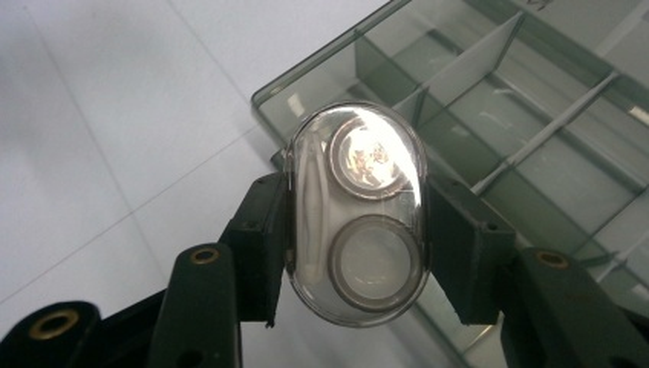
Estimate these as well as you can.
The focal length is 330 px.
From where the picture was taken, the compartment box at (538, 154) is about 6.8 inches away.
The camera is separated from point (236, 246) by 2.7 inches.
Along the camera's viewing axis, point (215, 98) is 8.3 inches out.
The photo places point (375, 170) at a depth of 3.3 inches.
Out of point (170, 91) and point (294, 86), closest to the camera is point (294, 86).
The distance of the compartment box at (538, 154) from point (236, 246) is about 6.6 inches.
